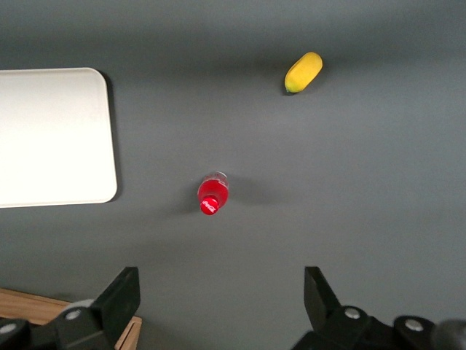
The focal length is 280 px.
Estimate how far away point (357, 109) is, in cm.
58.4
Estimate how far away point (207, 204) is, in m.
0.409
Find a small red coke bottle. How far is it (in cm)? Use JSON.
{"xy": [212, 192], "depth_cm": 45.2}
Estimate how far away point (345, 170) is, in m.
0.601
